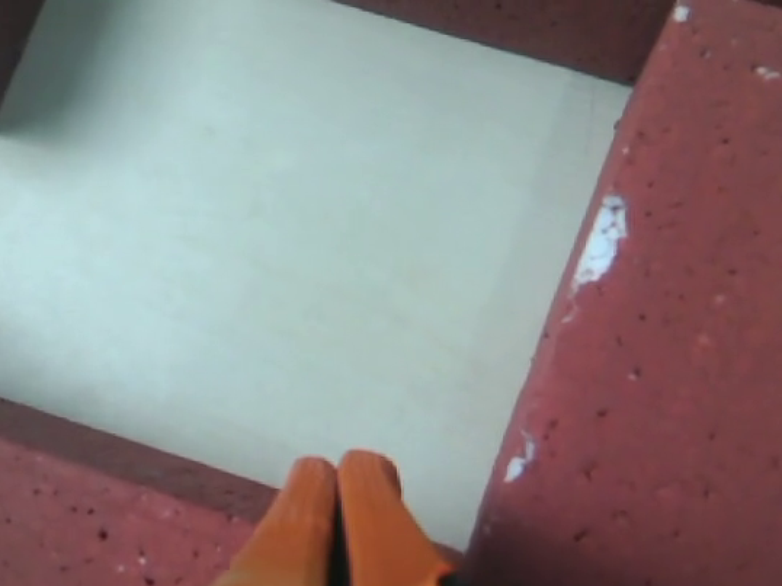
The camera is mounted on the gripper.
How far across, left or right, is the dark-red speckled rectangular brick near 644,516 from the jaws?

Right 5.0cm.

How far is the dark-red speckled rectangular brick near 644,516 from me, looking through this camera?

12.0cm.

